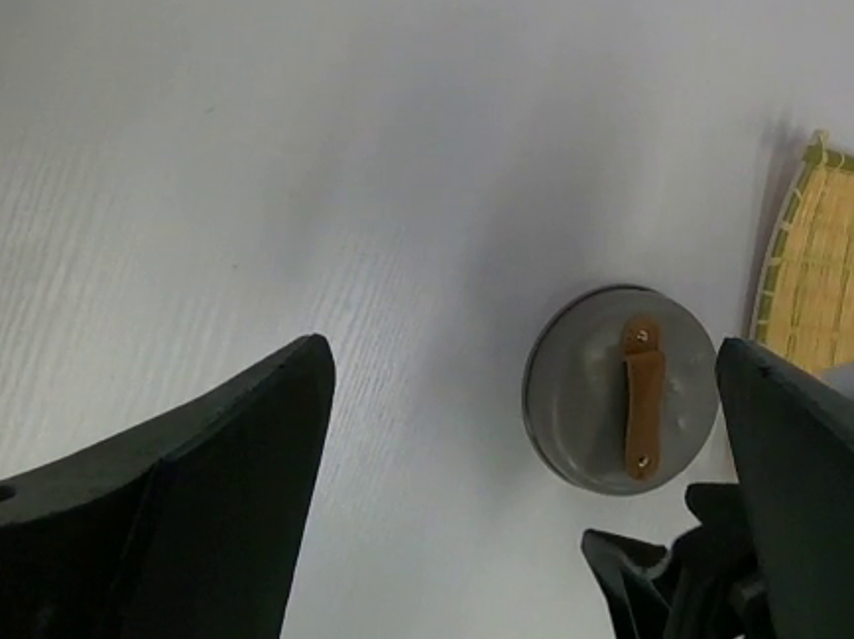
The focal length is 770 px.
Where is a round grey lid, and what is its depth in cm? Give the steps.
Location: (573, 380)
Edges: (620, 288), (620, 494)
Size in pixels = 494 − 288 = 206 px
Actual size ≈ 10.5 cm
Depth = focal length × actual size ÷ size in pixels = 770 × 10.5 ÷ 206 = 39.2 cm
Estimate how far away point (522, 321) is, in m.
0.38
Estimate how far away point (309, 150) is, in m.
0.34
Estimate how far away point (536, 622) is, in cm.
39.8
